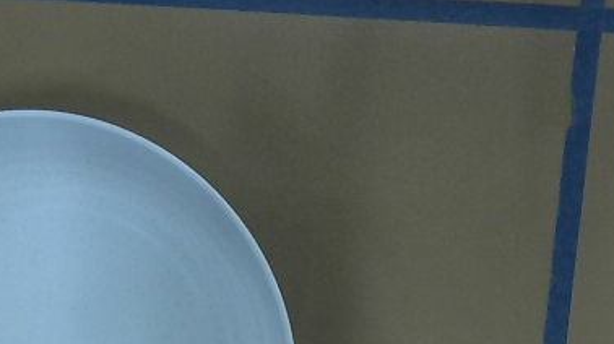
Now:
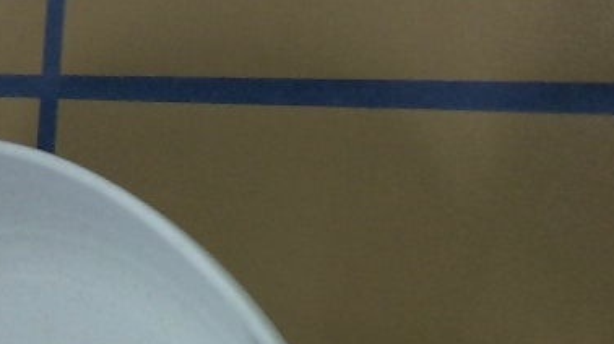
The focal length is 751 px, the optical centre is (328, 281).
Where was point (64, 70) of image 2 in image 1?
out of view
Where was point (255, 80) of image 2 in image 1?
out of view
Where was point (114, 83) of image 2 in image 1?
out of view
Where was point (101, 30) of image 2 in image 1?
out of view
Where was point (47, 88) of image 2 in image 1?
out of view
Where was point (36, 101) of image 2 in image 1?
out of view
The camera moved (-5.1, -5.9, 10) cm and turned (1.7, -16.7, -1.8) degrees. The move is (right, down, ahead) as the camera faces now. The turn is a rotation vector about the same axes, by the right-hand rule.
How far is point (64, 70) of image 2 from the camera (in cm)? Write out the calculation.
Same point in image 1: out of view, so can't triangulate
Depth by eye ≈ 31.9 cm
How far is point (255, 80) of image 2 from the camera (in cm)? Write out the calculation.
Same point in image 1: out of view, so can't triangulate
Depth by eye ≈ 28.5 cm
